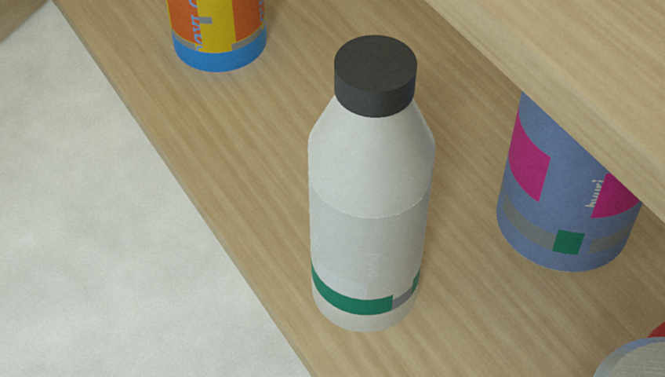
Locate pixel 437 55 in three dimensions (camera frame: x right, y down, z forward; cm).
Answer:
(6.2, -7.8, 55.3)

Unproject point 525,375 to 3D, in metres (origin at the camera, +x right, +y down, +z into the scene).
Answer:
(0.087, 0.084, 0.420)

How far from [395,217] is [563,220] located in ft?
0.31

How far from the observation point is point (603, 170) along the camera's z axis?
391 millimetres

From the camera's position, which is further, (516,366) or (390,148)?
(516,366)

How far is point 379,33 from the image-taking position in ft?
1.85

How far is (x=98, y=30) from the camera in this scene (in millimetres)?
567

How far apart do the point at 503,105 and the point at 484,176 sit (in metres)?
0.05

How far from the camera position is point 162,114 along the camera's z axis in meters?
0.52

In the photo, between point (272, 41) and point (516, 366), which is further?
point (272, 41)

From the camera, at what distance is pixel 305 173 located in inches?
19.48

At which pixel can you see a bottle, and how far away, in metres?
[369,187], 0.354 metres

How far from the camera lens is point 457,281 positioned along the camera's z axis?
452 millimetres

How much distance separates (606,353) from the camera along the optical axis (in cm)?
42.7

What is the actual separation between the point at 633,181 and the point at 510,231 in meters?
0.29

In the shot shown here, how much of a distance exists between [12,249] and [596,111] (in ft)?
1.24

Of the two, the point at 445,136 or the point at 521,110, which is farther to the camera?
the point at 445,136

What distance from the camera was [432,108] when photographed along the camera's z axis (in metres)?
0.53
